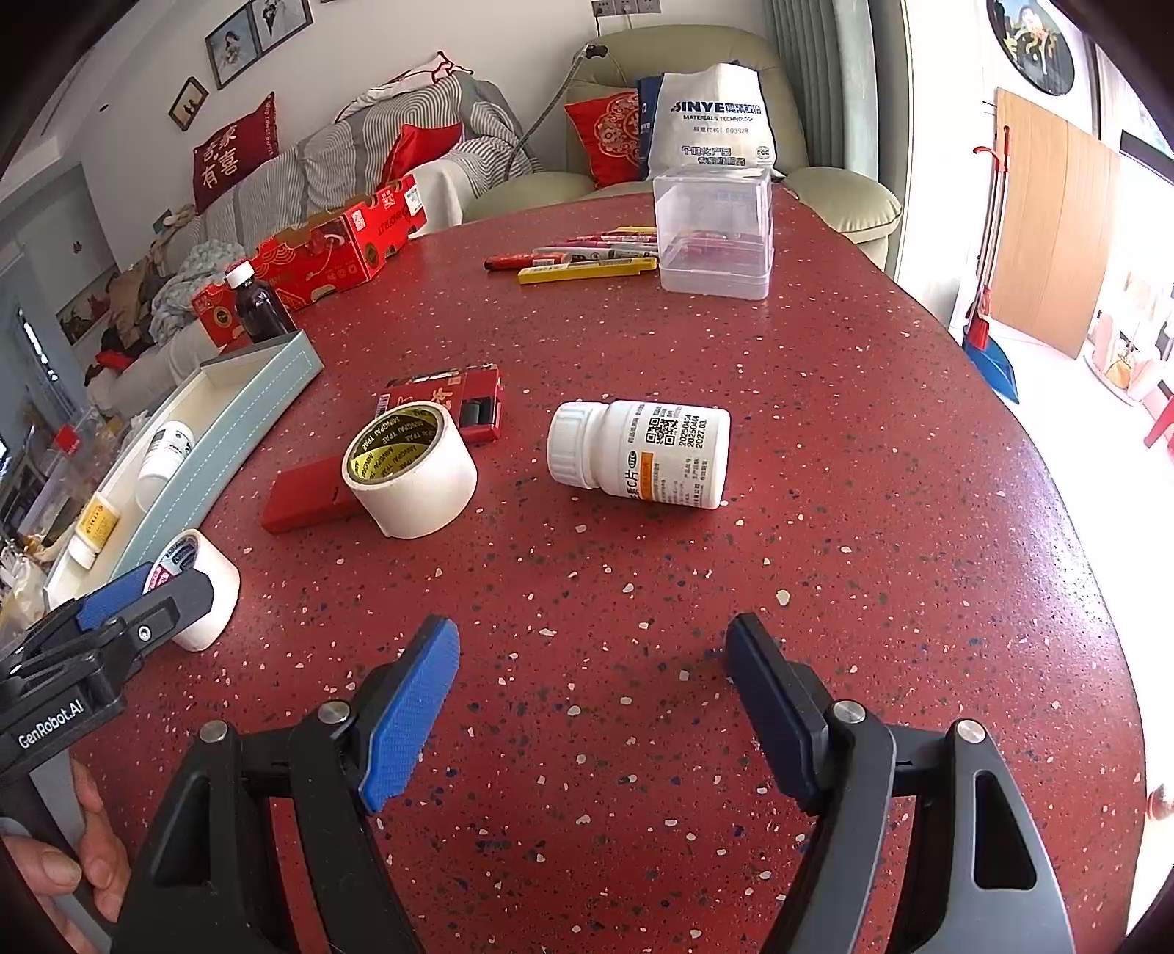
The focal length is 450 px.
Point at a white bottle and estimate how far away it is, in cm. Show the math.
Position in the image: (658, 452)
Edges: (548, 437), (727, 460)
Size in pixels = √((727 − 548)² + (460 − 437)²) = 180 px
Actual size ≈ 5.7 cm
Distance from the camera = focal length × actual size ÷ size in pixels = 450 × 5.7 ÷ 180 = 14.2 cm
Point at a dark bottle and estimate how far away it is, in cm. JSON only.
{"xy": [263, 312], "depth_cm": 28.5}
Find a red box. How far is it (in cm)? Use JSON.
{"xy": [340, 249], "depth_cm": 38.6}
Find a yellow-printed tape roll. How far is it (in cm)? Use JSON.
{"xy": [409, 468], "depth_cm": 14.6}
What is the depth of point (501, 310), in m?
0.286
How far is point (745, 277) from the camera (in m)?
0.236
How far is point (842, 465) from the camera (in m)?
0.154
